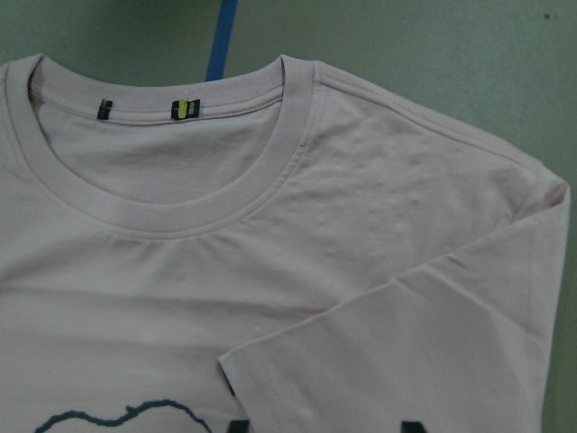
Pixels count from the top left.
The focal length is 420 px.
Estimate how far from the lens pixel column 423, row 318 is.
A. 0.208 m
B. 0.319 m
A
Estimate how far from the lens pixel column 61, row 250 is.
A. 0.122 m
B. 0.232 m
B
Looking at this photo, what's the depth of pixel column 174, row 302?
A. 0.344 m
B. 0.531 m
C. 0.222 m
C
